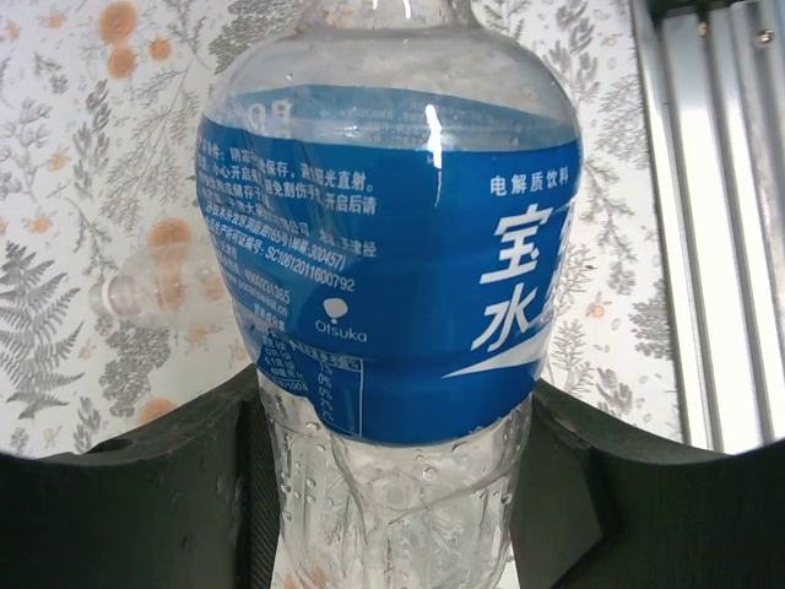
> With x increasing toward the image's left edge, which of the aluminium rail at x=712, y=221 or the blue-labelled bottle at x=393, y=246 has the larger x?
The blue-labelled bottle.
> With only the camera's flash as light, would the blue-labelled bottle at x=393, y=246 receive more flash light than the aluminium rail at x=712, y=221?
Yes.
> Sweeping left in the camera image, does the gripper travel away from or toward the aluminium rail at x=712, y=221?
Away from.
